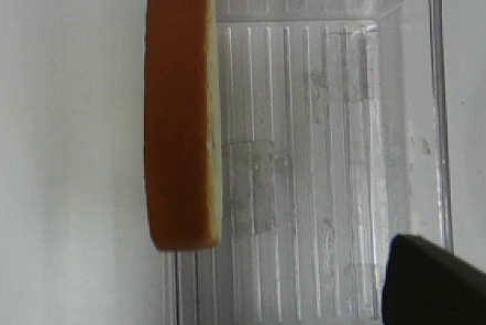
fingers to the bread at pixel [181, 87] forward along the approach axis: 5.6 cm
